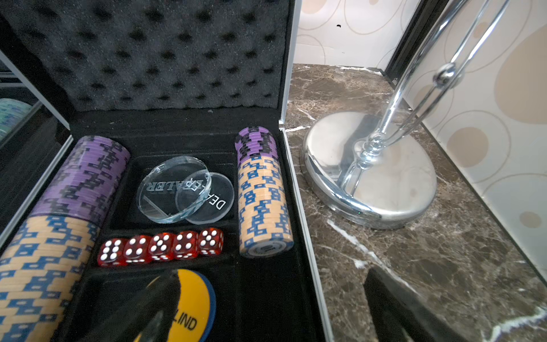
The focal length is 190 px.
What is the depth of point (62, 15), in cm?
12.8
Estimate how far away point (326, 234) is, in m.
0.177
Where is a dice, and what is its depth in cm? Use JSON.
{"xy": [211, 236], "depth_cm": 14.7}
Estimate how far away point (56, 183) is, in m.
0.136
